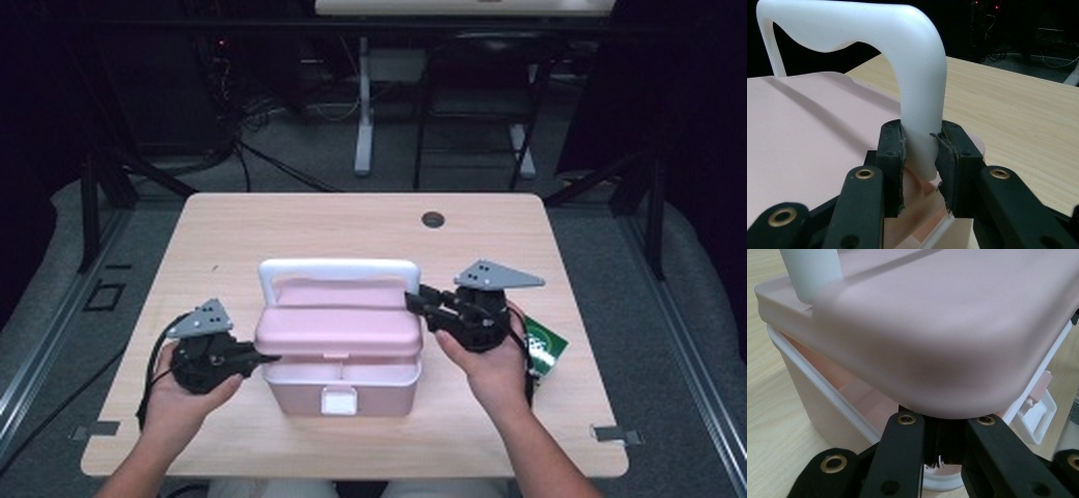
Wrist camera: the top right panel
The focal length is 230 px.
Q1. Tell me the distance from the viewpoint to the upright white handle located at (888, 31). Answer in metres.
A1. 0.078 m

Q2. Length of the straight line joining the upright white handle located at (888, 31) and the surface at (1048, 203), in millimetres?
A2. 296 mm

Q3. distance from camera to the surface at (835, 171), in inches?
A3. 3.9 in

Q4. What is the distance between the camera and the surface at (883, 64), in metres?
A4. 0.619 m

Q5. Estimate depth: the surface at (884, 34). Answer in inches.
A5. 3.1 in

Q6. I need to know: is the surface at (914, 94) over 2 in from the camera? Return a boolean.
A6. true

